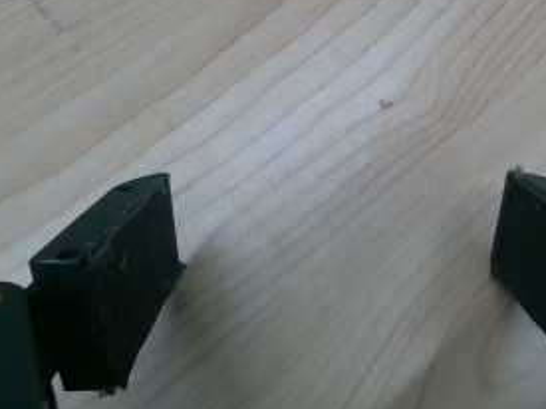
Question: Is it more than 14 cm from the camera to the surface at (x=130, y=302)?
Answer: No.

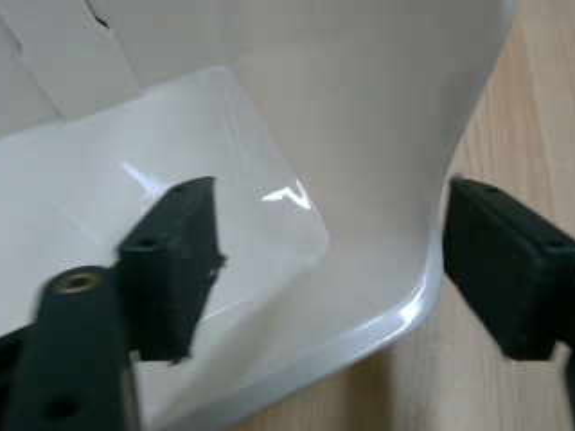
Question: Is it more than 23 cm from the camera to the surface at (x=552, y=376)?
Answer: No.

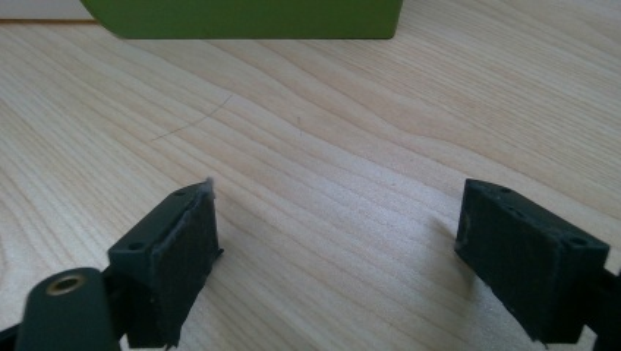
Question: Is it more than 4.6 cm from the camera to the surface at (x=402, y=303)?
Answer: Yes.

